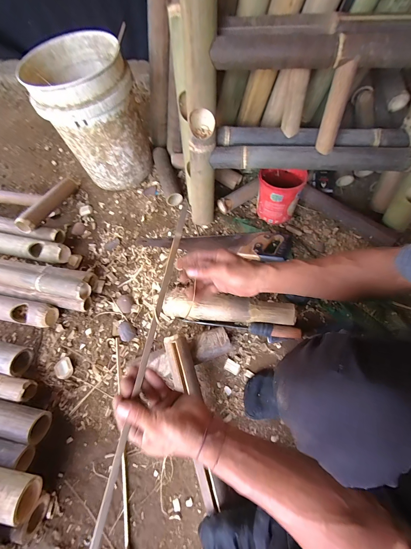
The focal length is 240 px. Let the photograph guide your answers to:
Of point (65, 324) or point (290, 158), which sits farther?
point (65, 324)

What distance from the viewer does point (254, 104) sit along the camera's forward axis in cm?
77.7

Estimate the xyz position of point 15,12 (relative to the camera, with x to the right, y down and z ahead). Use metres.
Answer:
(-0.963, -1.329, 1.237)

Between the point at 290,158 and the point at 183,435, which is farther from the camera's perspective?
the point at 290,158

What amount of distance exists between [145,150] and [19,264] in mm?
573

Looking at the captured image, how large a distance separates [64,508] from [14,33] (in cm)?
209.4

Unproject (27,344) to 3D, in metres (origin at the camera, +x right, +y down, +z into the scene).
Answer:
(-0.519, 0.204, 0.710)

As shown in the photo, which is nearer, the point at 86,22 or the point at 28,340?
the point at 28,340

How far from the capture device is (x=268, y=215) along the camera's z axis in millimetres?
823

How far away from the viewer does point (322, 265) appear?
390mm

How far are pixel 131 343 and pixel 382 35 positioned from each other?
0.953m

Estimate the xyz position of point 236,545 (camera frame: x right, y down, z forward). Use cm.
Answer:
(5.5, 48.2, 43.4)

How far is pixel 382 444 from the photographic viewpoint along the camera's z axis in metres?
0.185

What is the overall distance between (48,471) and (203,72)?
3.259 ft

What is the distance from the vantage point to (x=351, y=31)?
21.19 inches

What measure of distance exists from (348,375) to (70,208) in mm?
1041

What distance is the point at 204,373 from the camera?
2.144 feet

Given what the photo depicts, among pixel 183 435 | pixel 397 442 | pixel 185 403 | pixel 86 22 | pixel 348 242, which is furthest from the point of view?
pixel 86 22

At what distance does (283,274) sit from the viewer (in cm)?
38.2

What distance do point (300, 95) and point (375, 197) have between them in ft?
1.373

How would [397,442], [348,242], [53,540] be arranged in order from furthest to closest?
[348,242], [53,540], [397,442]

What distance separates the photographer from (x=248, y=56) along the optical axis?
54.6 centimetres

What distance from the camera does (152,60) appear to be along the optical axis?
0.757 metres
